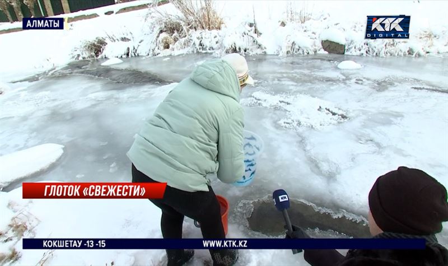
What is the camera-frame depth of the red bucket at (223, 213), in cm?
191.4
